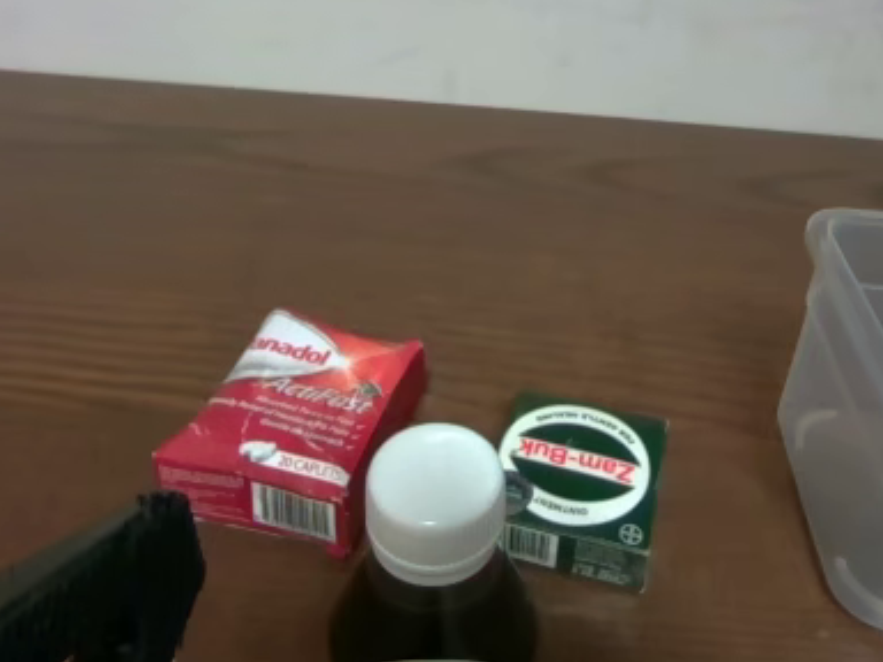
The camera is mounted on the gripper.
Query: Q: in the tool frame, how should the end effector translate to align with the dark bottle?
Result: 21 millimetres to the left / 70 millimetres down
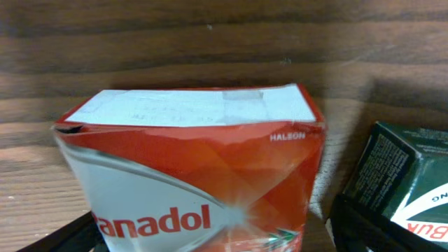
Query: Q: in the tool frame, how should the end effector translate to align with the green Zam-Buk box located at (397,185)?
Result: 62 millimetres to the right / 18 millimetres up
